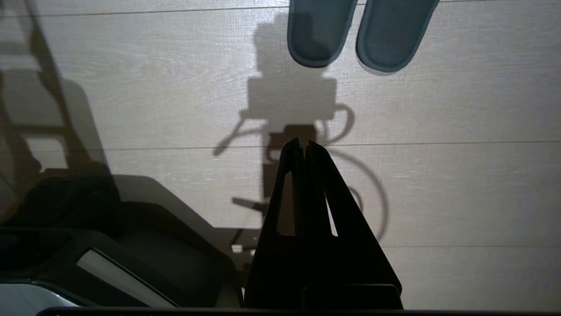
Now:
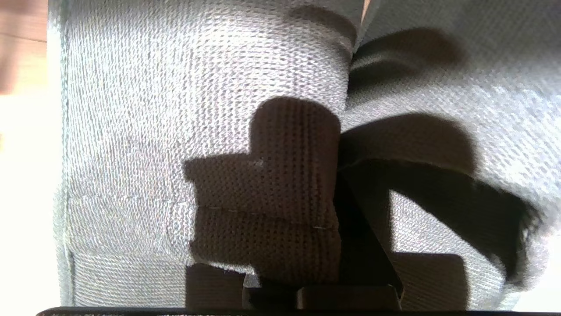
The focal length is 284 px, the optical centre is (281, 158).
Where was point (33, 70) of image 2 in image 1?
out of view
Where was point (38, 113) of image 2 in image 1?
out of view
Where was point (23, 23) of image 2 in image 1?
out of view
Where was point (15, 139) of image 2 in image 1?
out of view
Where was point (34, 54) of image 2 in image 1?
out of view
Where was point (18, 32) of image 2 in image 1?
out of view
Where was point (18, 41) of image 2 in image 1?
out of view
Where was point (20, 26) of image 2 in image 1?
out of view
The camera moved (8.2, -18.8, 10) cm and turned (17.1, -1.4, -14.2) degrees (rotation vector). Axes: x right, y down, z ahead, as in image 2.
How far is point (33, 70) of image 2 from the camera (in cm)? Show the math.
Match in image 1: out of view, so can't triangulate
Estimated depth: about 33.3 cm
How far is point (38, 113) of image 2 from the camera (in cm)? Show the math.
Match in image 1: out of view, so can't triangulate
Estimated depth: about 33.3 cm
